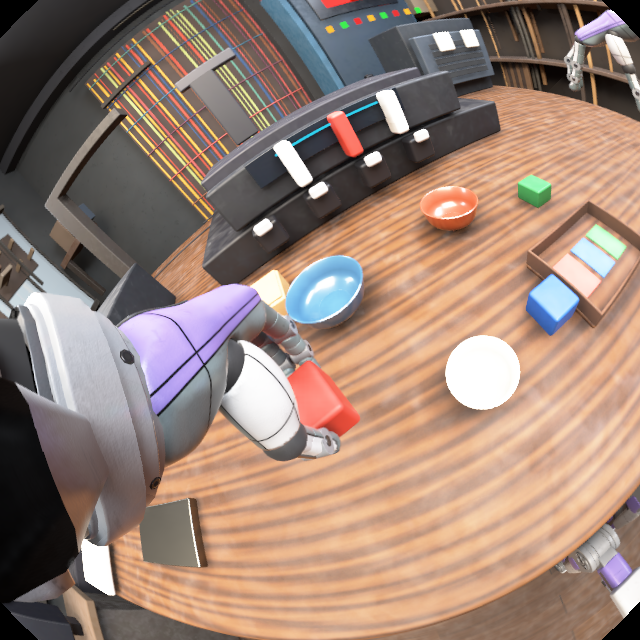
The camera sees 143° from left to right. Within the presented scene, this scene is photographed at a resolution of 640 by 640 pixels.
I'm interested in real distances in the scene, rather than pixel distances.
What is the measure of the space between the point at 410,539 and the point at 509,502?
4.04 inches

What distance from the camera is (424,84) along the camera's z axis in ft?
1.197

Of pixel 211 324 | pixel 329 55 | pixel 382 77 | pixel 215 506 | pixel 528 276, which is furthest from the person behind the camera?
pixel 329 55

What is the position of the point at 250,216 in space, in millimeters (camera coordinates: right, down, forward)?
(-145, -216, 494)

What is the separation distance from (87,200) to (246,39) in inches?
89.48

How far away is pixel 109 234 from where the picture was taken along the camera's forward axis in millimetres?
2100

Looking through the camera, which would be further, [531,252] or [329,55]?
[329,55]

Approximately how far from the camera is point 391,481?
0.223 metres

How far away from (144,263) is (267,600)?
3236 millimetres

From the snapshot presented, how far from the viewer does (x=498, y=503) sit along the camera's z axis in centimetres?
15.6

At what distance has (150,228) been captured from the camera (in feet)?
7.457

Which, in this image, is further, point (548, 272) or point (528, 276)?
point (528, 276)

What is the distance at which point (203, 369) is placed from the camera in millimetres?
66

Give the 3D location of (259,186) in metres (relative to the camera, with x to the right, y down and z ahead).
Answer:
(-0.119, -0.262, 0.449)

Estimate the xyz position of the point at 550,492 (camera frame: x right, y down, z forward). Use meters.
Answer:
(0.217, 0.162, 0.131)

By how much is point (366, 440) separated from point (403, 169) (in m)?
0.574

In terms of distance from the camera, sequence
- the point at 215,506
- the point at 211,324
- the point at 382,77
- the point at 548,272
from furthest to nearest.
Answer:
the point at 382,77, the point at 215,506, the point at 548,272, the point at 211,324

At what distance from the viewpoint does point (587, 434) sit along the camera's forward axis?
0.135 meters

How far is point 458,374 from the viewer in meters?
0.242

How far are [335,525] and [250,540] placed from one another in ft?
0.419

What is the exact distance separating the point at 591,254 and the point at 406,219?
13.17 inches

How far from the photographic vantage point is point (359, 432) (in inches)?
10.74

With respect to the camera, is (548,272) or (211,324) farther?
(548,272)
